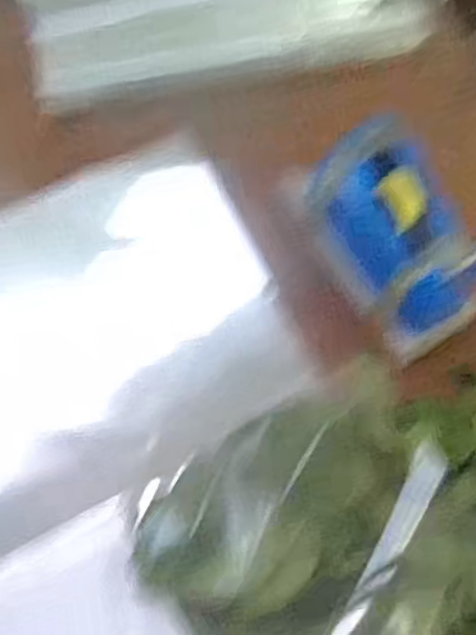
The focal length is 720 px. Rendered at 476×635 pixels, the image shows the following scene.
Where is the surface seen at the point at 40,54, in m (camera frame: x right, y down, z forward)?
(-0.170, -0.220, 0.679)

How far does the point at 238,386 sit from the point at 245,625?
213 mm

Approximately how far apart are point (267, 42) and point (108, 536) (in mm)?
498

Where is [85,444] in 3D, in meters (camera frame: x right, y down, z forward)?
(-0.120, 0.101, 0.561)

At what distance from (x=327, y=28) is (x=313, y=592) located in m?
0.528

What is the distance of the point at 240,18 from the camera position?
0.717 m

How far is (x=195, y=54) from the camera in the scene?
71.5cm

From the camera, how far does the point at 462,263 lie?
0.501 metres

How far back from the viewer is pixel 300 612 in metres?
0.384

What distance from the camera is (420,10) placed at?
2.304ft

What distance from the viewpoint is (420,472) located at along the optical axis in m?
0.379

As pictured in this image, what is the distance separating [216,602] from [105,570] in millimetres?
63

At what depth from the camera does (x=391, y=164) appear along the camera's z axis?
50.8 cm

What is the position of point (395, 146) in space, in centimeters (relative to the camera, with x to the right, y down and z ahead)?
(10.5, -10.9, 50.4)

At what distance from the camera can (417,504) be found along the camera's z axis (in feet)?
1.224

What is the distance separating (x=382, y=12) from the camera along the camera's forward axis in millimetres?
716
